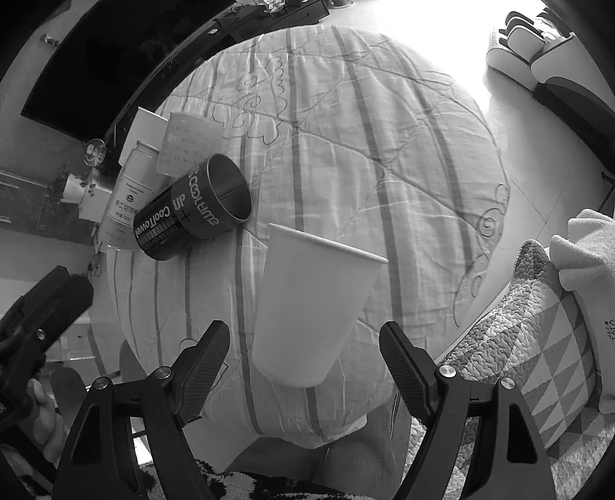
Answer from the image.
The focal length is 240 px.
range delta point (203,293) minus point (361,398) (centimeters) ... 5.6
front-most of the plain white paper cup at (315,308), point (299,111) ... plain white paper cup at (315,308)
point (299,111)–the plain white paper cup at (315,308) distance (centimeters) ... 19.5
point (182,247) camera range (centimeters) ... 19.9
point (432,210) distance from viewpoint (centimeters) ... 15.3
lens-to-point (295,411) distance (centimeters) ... 17.5
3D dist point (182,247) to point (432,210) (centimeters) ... 21.3
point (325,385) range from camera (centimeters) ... 16.8
